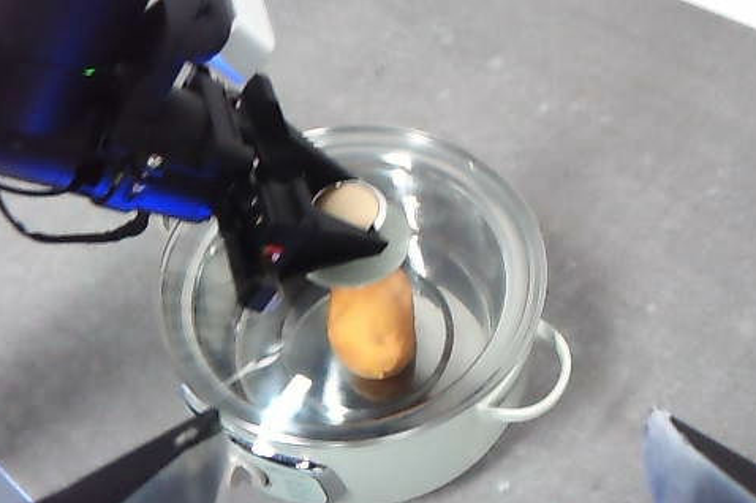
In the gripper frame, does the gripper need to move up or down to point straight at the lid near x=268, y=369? It's down in the gripper's frame.
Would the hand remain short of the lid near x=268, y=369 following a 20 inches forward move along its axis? No
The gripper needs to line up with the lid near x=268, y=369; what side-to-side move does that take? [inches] Just about 4.9 inches to the left.
